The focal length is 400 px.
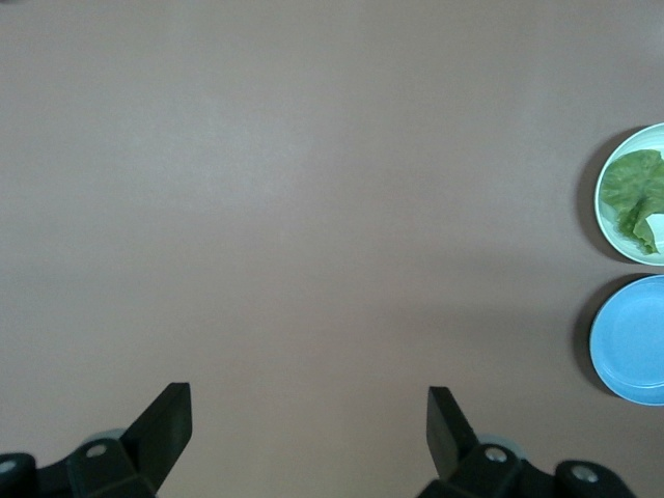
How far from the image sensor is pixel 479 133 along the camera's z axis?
57.8 centimetres

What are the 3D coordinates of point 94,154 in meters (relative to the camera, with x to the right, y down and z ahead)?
(-0.367, -0.152, 0.609)

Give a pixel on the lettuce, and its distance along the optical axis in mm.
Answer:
(635, 192), 570 mm

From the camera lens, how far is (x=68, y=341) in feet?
2.133

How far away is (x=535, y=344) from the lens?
0.614 m

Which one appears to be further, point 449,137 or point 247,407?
point 247,407

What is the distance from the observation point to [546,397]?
62.3cm

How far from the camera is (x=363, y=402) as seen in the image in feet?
2.096

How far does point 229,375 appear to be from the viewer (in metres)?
0.644

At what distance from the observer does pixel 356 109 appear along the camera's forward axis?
58.2cm

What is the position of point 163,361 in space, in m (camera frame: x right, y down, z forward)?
(-0.278, 0.175, 0.647)

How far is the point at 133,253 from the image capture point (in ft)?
2.056

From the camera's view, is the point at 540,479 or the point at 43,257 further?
the point at 43,257

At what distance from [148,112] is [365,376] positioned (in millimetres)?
521

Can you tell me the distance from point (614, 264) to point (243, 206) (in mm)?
562

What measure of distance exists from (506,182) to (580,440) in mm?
425

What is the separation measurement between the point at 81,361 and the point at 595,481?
747 mm
